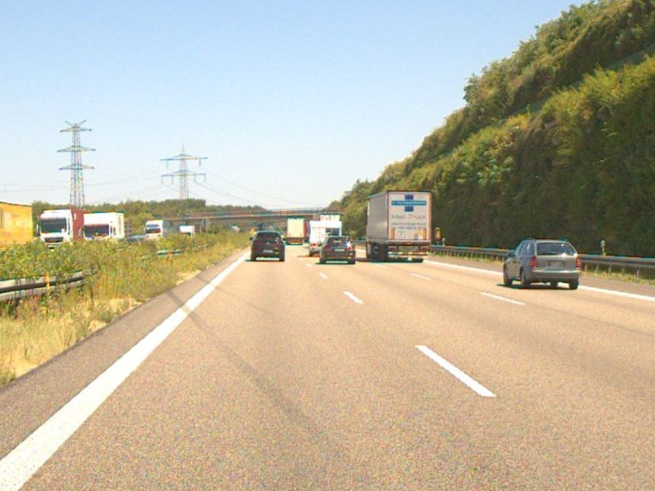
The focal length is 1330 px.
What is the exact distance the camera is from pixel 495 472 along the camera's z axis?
28.6ft

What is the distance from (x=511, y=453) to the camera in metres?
9.54

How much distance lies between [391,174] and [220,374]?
6244 cm

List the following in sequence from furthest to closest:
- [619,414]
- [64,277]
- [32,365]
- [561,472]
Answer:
1. [64,277]
2. [32,365]
3. [619,414]
4. [561,472]

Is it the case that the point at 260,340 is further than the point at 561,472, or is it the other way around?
the point at 260,340

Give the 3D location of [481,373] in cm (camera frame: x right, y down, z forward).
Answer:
(173, 137, 1505)

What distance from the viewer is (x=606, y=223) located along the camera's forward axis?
65163 millimetres

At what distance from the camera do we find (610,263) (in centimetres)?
5323

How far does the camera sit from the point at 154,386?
44.4 feet

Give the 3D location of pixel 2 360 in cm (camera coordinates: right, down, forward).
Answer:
(-385, 130, 1572)

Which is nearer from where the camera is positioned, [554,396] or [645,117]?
[554,396]

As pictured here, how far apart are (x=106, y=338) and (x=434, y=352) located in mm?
4827

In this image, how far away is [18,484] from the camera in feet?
26.8

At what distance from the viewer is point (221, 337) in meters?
19.6

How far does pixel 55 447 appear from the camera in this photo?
9564 millimetres

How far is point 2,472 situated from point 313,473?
201cm

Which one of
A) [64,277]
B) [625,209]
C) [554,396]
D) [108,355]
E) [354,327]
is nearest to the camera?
[554,396]

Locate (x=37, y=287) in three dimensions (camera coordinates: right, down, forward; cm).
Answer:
(-529, 73, 2424)

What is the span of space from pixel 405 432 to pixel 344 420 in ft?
2.58

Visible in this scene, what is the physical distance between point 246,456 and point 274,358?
24.3 ft

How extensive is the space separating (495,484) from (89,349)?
9946mm

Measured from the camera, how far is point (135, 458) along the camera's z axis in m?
9.07

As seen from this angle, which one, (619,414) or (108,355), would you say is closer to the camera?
(619,414)
